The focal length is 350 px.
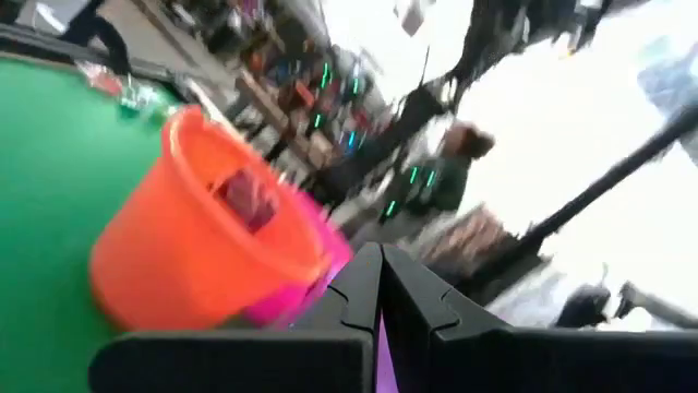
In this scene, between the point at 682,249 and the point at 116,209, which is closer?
the point at 116,209

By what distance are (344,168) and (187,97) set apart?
1.125 feet

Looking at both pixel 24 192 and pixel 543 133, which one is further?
pixel 543 133

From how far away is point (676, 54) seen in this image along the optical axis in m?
2.769

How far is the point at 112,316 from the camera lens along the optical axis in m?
0.259

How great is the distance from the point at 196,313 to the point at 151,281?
4.1 centimetres

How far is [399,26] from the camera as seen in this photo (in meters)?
3.949

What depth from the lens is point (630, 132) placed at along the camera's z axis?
9.786 ft

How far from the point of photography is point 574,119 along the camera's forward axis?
308.8 cm

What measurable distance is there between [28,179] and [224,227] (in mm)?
206

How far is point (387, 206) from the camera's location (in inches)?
79.08

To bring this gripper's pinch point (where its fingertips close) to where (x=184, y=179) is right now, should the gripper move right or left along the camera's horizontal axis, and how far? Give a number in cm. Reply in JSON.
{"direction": "left", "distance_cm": 11.1}

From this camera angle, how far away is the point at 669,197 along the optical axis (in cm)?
258.4

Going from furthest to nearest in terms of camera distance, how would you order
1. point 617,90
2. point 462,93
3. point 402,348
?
point 617,90
point 462,93
point 402,348

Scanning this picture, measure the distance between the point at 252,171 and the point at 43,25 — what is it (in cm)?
286.6

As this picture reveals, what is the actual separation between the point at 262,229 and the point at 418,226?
1.679 metres

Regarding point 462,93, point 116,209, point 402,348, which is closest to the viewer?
point 402,348

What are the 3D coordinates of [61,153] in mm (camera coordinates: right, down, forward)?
(-279, -44, 336)

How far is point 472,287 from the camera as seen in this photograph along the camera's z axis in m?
0.769

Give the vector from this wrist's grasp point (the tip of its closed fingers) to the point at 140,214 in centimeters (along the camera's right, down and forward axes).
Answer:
(-15.4, -0.9, 13.0)

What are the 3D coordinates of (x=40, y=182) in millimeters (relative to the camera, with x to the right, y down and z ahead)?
(-263, -14, 295)

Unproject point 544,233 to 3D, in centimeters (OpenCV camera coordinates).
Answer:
(40.4, 7.0, 73.2)

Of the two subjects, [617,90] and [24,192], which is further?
[617,90]

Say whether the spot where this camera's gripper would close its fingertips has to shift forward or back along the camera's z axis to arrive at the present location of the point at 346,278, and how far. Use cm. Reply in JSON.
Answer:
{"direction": "back", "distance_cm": 3.0}

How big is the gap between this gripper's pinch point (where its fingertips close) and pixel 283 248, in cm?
25.0

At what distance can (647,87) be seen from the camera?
9.420 ft

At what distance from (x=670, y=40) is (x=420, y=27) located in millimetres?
2188
